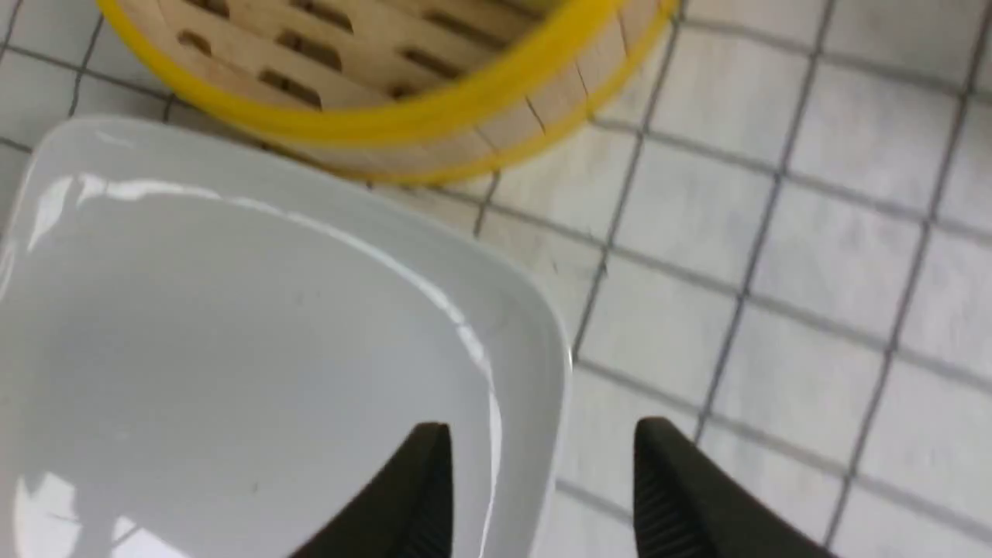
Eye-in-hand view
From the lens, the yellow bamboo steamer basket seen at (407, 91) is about 0.257 m away.
